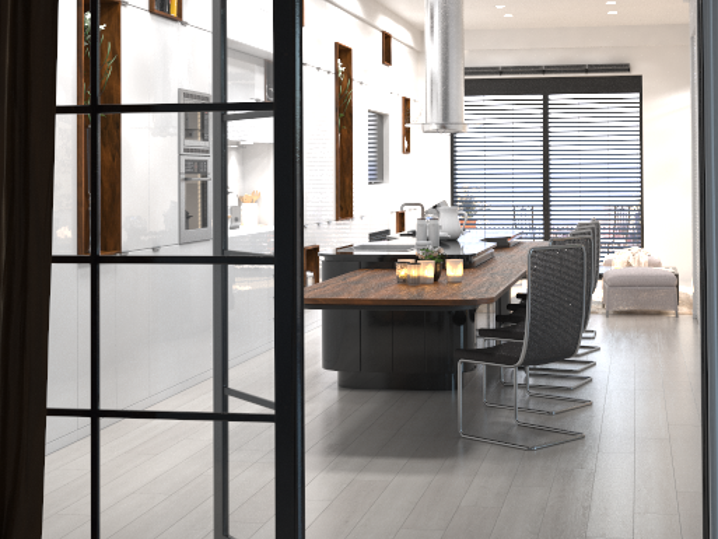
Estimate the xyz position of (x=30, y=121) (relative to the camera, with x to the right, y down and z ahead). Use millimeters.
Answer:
(-1031, -467, 3918)

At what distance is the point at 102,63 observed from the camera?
13.9 feet

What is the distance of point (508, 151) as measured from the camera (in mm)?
16801

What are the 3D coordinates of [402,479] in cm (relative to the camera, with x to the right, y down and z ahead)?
(20, 95, 575)

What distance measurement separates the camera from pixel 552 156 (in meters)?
16.7

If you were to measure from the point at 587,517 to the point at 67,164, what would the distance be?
8.11ft

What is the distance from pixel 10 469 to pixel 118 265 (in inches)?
29.2

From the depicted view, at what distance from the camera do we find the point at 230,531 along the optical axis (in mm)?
4263

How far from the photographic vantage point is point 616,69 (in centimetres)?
1600

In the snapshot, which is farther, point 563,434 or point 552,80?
point 552,80

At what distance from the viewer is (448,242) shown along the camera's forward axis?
362 inches

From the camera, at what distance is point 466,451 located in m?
6.30

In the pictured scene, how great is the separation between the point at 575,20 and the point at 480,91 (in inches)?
70.6

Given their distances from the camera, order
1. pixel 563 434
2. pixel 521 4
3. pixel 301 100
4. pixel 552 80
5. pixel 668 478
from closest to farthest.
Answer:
pixel 301 100
pixel 668 478
pixel 563 434
pixel 521 4
pixel 552 80

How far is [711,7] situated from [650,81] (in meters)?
12.8

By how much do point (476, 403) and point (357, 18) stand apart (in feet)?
21.2

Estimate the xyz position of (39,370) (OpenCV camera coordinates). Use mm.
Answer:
(-976, 304, 3899)

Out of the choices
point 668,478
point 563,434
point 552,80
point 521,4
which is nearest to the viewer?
point 668,478

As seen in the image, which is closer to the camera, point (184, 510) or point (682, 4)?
point (184, 510)

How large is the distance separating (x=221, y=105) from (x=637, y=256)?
1076cm

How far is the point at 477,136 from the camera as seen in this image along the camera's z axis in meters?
16.7

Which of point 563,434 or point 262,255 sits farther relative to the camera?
point 563,434

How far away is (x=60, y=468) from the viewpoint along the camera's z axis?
438 cm
